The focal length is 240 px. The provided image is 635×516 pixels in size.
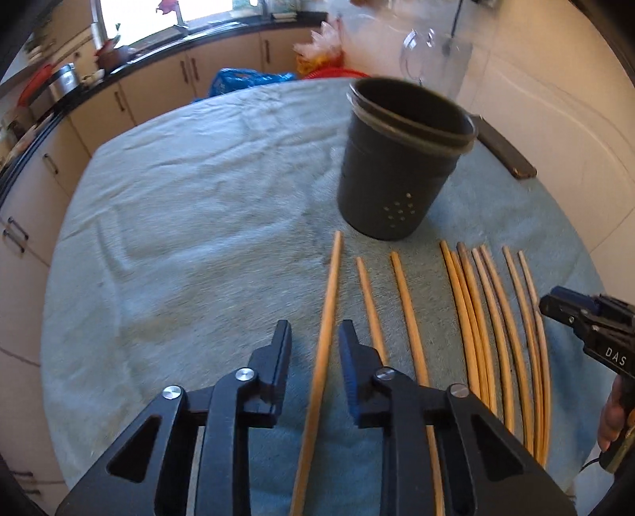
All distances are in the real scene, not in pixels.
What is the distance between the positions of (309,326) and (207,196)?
14.1 cm

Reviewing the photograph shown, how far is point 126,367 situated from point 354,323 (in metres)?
0.158

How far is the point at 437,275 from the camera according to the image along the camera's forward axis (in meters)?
0.160

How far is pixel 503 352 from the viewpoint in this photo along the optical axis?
12.4 cm

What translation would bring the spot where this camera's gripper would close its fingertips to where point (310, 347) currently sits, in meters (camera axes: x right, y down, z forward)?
(-0.003, 0.012, 0.004)

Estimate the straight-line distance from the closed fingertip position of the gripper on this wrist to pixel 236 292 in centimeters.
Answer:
5.6

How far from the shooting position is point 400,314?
0.145 m

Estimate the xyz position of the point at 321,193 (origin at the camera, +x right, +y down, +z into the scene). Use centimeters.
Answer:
(0.5, -5.8, 19.4)

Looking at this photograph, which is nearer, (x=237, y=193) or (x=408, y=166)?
(x=408, y=166)

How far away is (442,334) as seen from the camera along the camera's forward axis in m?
0.138

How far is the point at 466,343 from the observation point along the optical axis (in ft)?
0.431

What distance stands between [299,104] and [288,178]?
0.164 m

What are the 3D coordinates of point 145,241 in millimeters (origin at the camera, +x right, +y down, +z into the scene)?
(-142, -19, 167)

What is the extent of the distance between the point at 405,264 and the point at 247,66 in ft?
4.188

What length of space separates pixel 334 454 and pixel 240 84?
79.9cm

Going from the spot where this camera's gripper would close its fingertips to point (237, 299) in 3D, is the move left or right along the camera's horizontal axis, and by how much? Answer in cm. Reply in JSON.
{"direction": "left", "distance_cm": 4.9}

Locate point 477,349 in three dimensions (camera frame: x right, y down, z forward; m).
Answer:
(0.108, 0.056, 0.129)

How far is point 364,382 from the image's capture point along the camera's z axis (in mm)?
77

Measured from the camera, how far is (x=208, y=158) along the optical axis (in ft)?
0.718

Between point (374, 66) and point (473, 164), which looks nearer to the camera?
point (473, 164)

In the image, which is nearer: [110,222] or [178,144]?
[110,222]

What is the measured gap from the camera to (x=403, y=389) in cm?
7.1

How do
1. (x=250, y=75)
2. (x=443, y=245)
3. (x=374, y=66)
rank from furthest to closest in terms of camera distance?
(x=374, y=66) > (x=250, y=75) > (x=443, y=245)

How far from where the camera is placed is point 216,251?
0.537 feet

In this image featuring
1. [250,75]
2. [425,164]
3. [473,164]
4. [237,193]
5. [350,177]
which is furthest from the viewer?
[250,75]

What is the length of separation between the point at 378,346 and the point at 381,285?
0.041 meters

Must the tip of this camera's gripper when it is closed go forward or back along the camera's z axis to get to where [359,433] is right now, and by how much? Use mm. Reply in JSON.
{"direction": "back", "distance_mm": 21}
